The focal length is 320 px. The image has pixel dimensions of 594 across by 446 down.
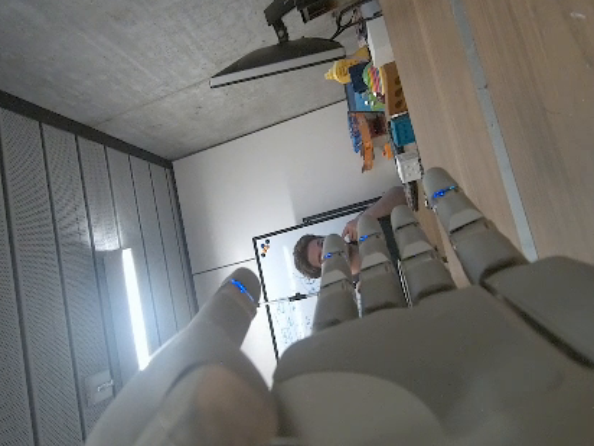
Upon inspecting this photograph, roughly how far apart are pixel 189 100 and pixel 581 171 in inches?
77.96

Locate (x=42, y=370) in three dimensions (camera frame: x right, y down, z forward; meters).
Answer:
(-1.066, 0.567, 1.320)

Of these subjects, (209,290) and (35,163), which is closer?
(35,163)

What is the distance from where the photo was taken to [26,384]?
125.5 cm

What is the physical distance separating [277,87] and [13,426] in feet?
6.24

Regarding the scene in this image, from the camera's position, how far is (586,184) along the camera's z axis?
6.20 inches

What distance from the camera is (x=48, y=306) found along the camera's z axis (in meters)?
1.41

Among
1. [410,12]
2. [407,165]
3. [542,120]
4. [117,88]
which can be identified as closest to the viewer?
[542,120]

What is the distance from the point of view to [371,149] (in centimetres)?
194.8

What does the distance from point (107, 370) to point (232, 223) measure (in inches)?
46.16

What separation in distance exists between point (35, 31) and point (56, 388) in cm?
132.5

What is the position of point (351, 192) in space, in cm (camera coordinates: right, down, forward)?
(37.4, -19.1, 222.1)

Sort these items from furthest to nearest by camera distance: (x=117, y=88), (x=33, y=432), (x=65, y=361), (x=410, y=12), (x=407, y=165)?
(x=117, y=88), (x=65, y=361), (x=33, y=432), (x=407, y=165), (x=410, y=12)

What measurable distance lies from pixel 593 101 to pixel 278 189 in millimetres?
2241

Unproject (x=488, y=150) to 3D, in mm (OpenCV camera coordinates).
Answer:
(152, -53, 257)

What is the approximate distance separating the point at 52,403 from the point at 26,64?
131.2cm

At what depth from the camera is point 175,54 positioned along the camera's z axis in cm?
148.6

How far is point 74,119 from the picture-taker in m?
1.78

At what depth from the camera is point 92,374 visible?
152.6 cm

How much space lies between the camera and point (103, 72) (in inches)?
58.81

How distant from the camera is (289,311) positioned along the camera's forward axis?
79.48 inches
